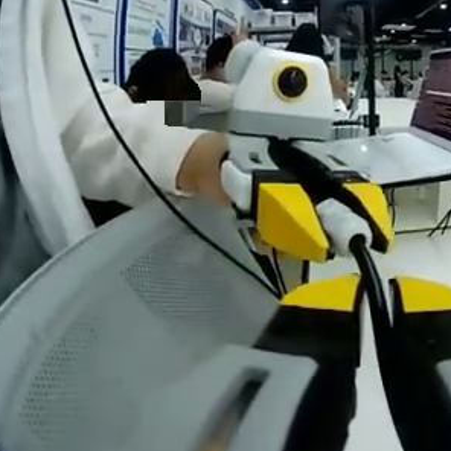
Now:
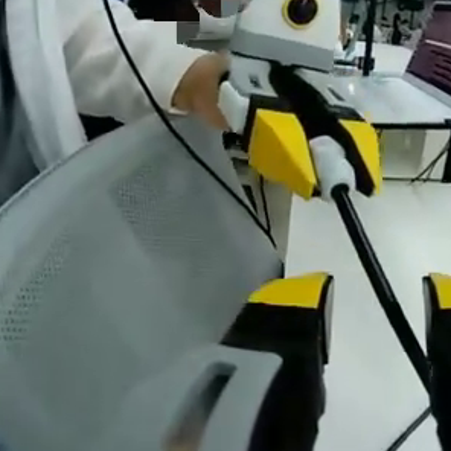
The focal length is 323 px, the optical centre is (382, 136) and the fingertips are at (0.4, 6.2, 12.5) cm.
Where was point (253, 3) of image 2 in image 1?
[243, 83]
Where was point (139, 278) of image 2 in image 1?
[157, 355]
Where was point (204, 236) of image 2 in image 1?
[221, 310]
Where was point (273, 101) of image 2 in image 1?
[275, 174]
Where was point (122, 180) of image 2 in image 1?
[133, 263]
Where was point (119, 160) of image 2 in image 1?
[128, 244]
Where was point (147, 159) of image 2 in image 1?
[155, 241]
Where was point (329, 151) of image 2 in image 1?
[338, 212]
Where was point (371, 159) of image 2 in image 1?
[380, 217]
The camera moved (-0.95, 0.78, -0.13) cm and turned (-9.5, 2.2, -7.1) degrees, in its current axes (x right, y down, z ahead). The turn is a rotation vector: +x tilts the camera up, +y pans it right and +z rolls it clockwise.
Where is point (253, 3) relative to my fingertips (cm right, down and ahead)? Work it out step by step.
Match in image 1: (243, 83)
Lens distortion: too large to triangulate
Depth ~ 20.0 cm
Right of the camera ~ -9.0 cm
Down from the camera ~ -9.3 cm
Offset = (right, down, depth) - fingertips = (-9.0, -9.3, 20.0) - (0.4, 6.2, 12.5) = (-9.4, -15.5, 7.5) cm
Between the fingers? no
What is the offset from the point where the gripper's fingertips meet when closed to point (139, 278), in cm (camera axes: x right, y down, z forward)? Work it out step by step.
Match in image 1: (157, 355)
Lens distortion: too large to triangulate
Depth ~ 17.4 cm
Right of the camera ~ -18.3 cm
Down from the camera ~ 10.7 cm
Offset = (right, down, depth) - fingertips = (-18.3, 10.7, 17.4) - (0.4, 6.2, 12.5) = (-18.7, 4.5, 4.9) cm
Between the fingers? no
